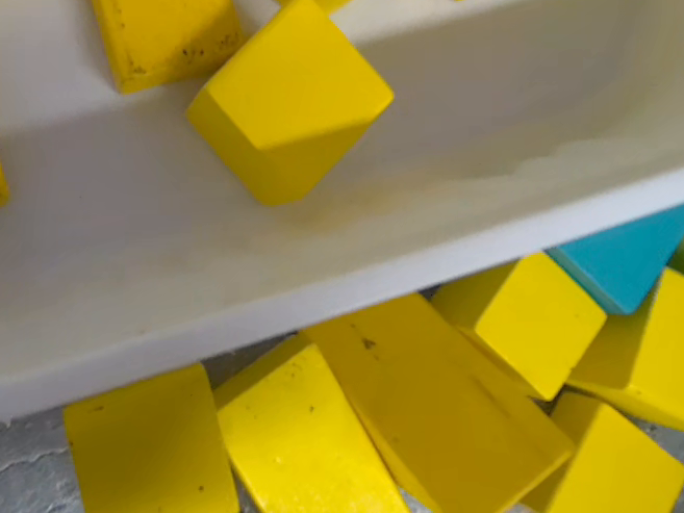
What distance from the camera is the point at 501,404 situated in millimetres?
165

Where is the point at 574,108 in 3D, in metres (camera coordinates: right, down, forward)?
(0.058, -0.037, 0.200)

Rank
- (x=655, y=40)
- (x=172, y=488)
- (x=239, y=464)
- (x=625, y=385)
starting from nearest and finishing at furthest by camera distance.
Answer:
(x=172, y=488) → (x=239, y=464) → (x=625, y=385) → (x=655, y=40)

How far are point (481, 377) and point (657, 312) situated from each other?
44mm

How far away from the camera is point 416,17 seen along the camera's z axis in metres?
0.187

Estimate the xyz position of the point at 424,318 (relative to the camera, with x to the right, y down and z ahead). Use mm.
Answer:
(17, 13, 177)

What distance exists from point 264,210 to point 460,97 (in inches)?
2.34

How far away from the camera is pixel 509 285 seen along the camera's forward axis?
173mm

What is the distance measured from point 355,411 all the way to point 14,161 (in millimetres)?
96

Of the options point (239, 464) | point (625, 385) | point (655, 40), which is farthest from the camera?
point (655, 40)

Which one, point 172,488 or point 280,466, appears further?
point 280,466

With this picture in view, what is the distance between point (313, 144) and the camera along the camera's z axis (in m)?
0.148

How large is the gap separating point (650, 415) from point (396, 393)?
0.211 feet

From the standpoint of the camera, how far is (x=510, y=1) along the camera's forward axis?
0.197 m

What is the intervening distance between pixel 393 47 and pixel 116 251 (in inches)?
3.39

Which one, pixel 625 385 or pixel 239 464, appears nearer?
pixel 239 464

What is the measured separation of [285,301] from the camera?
0.109m

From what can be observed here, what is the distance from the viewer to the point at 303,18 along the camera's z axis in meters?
0.145

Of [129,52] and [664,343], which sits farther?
[664,343]

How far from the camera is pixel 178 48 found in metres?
0.148

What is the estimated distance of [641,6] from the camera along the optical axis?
0.675ft

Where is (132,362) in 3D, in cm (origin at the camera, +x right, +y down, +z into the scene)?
(-3.1, 1.5, 10.0)
